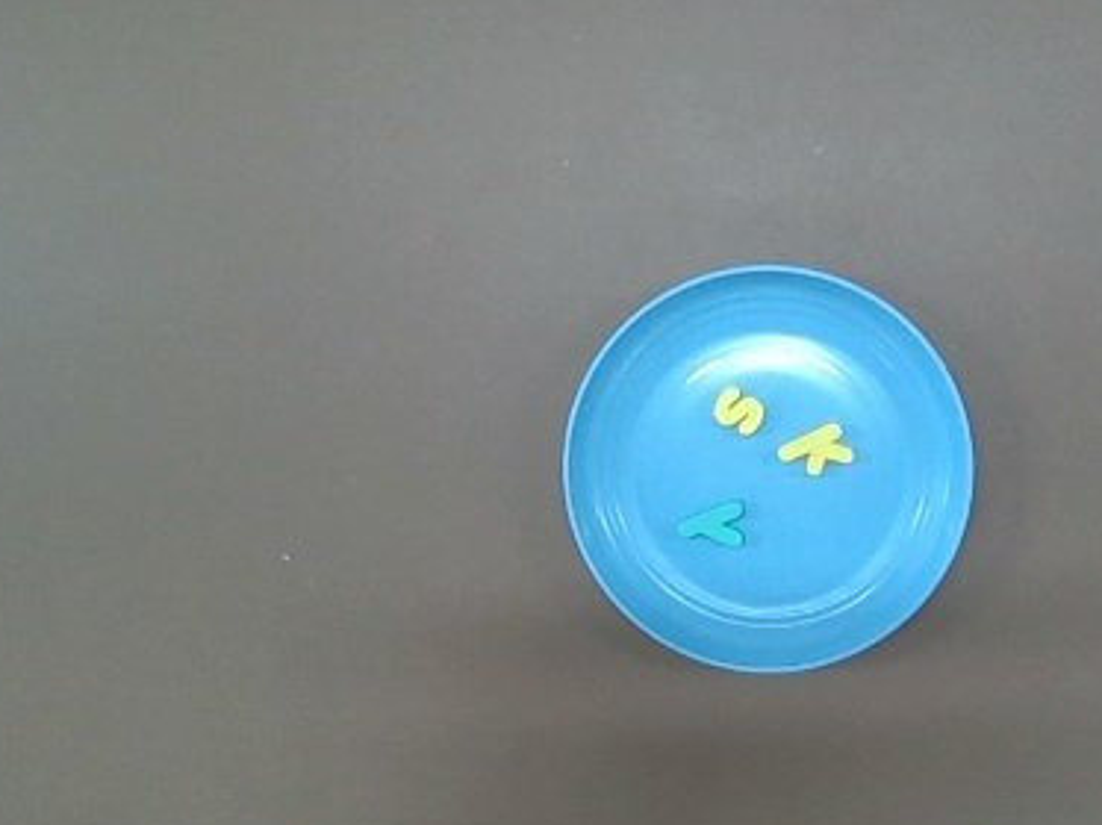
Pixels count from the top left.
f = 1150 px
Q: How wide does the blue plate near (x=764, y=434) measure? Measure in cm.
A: About 19.7cm.
